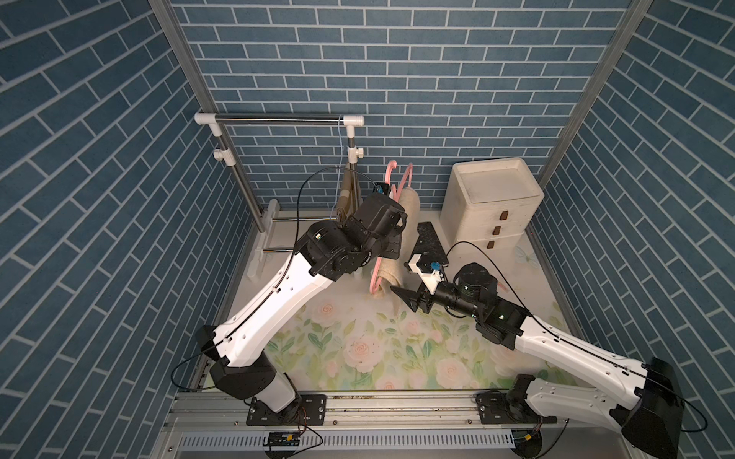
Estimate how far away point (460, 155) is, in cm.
106.4
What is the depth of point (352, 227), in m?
0.455
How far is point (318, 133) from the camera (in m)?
0.993
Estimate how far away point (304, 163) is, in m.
1.090
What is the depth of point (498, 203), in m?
0.914
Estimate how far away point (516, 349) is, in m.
0.535
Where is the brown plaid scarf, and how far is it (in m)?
(351, 192), 0.939 m
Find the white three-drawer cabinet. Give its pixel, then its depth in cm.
(488, 205), 90.9 cm
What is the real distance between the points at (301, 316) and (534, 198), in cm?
86.1
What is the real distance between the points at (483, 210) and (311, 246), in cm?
67.4
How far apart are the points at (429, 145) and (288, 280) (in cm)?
79.9
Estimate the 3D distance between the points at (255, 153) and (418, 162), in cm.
61.2
